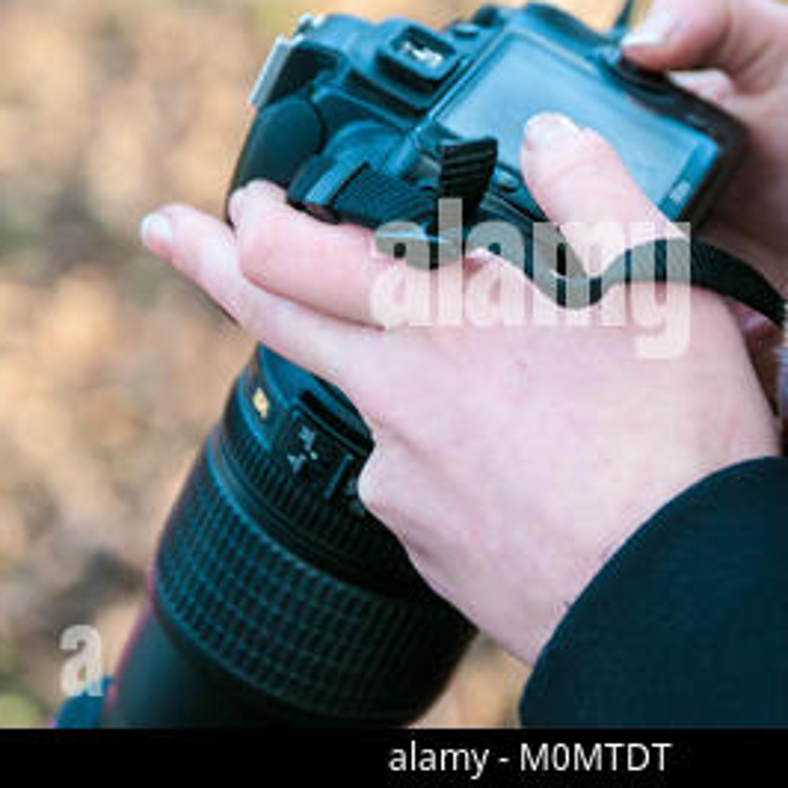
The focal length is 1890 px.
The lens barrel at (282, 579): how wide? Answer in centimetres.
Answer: ~8.6 cm
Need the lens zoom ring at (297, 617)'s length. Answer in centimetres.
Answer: ~8.4 cm
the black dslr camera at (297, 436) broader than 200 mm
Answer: no
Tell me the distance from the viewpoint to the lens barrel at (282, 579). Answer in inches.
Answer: ~19.6 in
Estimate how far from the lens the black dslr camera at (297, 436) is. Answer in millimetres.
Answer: ~481 mm
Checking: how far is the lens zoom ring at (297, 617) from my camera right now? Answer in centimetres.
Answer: ~50.0 cm
